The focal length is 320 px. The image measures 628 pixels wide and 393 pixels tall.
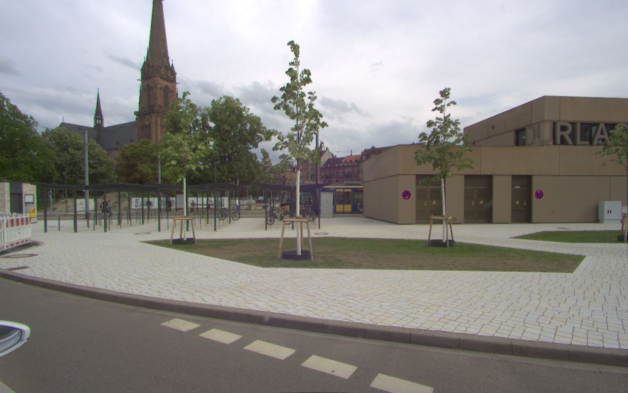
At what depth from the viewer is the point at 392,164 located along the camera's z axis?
2007 centimetres

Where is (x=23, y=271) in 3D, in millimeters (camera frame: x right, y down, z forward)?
(-6246, 1413, 6892)

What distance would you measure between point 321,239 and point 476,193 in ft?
35.8

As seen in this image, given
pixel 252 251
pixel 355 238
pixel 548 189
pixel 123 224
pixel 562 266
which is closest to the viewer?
pixel 562 266

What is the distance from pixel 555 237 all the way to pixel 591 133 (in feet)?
33.2

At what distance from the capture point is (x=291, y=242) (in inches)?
559

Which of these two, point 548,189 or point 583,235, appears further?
point 548,189

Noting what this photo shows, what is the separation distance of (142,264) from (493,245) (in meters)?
11.7

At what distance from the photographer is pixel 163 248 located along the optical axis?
10.9 m

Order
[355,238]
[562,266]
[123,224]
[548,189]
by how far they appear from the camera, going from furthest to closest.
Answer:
1. [123,224]
2. [548,189]
3. [355,238]
4. [562,266]

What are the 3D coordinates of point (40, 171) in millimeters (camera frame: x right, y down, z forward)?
(-52246, -5614, 61329)

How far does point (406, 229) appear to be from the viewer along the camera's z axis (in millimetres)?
16953

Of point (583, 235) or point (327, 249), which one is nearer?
point (327, 249)

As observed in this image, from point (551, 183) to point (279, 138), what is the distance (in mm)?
18712

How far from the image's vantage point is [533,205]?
1957 cm

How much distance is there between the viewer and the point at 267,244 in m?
13.7

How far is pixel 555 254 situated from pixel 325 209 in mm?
18557

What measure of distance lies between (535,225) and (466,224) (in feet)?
12.3

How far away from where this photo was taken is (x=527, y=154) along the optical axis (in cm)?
1945

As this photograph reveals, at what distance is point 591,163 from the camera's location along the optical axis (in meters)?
19.8

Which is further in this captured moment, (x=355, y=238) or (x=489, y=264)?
(x=355, y=238)

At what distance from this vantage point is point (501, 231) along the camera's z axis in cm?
1626

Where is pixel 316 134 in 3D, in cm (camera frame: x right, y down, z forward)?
(7, -189, 928)
